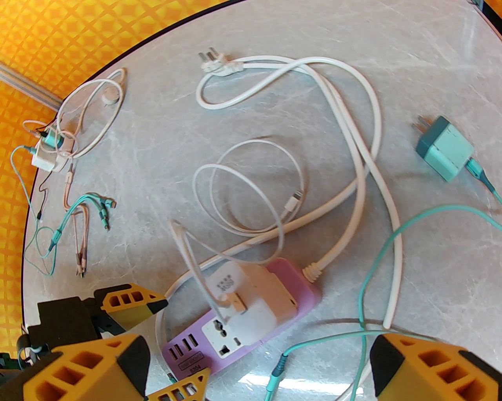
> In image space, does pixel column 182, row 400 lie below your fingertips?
Yes.
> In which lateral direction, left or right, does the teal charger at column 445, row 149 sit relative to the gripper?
Right for the teal charger at column 445, row 149.
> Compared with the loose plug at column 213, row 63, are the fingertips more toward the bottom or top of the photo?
The fingertips are nearer the bottom of the photo than the loose plug at column 213, row 63.
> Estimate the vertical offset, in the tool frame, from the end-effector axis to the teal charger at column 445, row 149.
Shift 5.7 centimetres up.
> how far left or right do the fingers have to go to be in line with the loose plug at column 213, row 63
5.2 centimetres to the left, roughly.
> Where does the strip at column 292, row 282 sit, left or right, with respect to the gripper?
Looks like right.
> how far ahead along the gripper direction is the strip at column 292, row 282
8.8 centimetres more.
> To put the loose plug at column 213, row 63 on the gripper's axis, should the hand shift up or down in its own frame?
Move the gripper up.
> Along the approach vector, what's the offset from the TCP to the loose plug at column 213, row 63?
It's 28.4 centimetres.
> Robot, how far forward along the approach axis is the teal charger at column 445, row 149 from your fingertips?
About 11.3 centimetres.
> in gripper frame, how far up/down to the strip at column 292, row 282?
It's 4.7 centimetres down.
